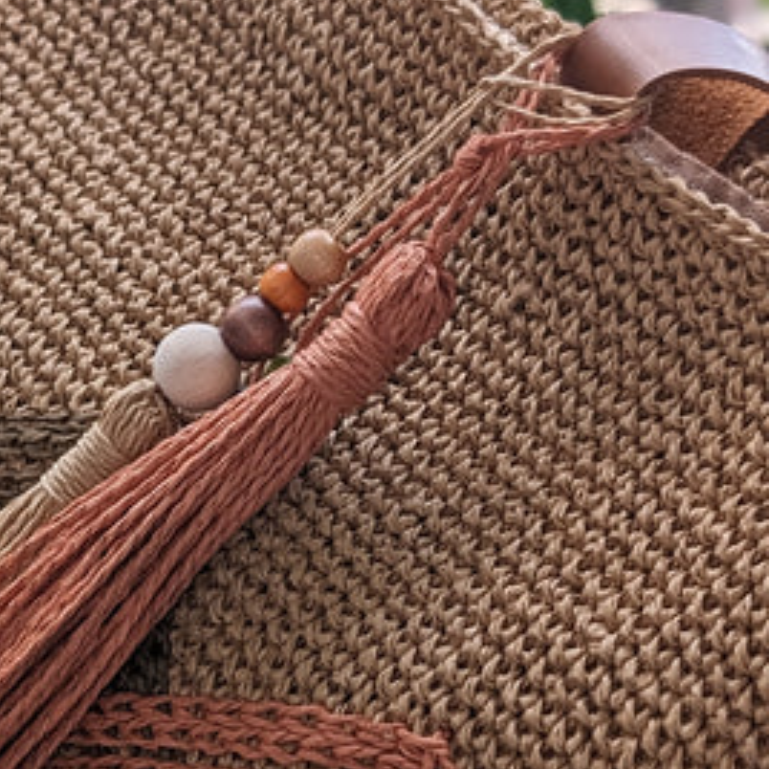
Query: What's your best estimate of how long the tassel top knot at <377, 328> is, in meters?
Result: 0.03 meters
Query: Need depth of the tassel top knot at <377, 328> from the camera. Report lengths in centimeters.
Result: 53 centimeters
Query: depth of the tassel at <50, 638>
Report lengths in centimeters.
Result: 53 centimeters
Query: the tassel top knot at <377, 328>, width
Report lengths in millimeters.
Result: 15 millimeters
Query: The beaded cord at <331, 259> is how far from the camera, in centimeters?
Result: 54 centimeters
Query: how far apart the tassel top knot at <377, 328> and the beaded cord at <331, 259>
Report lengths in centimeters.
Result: 2 centimeters
